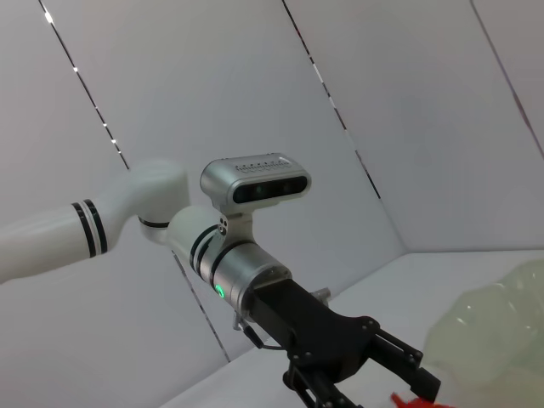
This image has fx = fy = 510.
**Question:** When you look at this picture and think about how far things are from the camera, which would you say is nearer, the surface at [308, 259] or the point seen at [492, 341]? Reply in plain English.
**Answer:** From the camera's viewpoint, the closer of the surface at [308, 259] and the point seen at [492, 341] is the point seen at [492, 341].

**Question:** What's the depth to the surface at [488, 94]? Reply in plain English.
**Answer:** From where the picture was taken, the surface at [488, 94] is about 67.0 cm away.

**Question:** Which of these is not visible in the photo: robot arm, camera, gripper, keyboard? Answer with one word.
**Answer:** Keyboard

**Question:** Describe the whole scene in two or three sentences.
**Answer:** A white robot arm with black bands reaches in from the left, with a silver camera mounted near its end and a black gripper pointing down to the right. Behind it are plain pale panels with dark seams between them. A pale green, translucent object with a bumpy surface is at the right edge, and a bit of something red shows at the bottom.

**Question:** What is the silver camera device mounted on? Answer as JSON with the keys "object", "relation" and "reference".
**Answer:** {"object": "silver camera device", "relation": "on", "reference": "robot arm"}

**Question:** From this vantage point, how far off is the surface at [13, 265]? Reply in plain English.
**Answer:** Measured from the camera, the surface at [13, 265] is 50.1 cm away.

